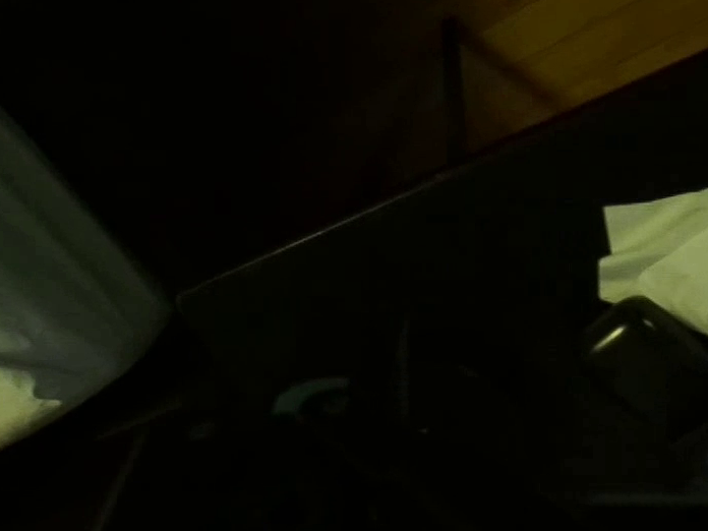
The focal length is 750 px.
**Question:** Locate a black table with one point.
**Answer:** x=419, y=255

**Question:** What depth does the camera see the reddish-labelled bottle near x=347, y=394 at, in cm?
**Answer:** Not in this picture.

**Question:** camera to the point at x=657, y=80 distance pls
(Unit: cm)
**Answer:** Approximately 34.9 cm.

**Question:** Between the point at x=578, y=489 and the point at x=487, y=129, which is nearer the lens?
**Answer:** The point at x=578, y=489.

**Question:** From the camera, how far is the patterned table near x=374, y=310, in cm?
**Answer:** No patterned table in view.

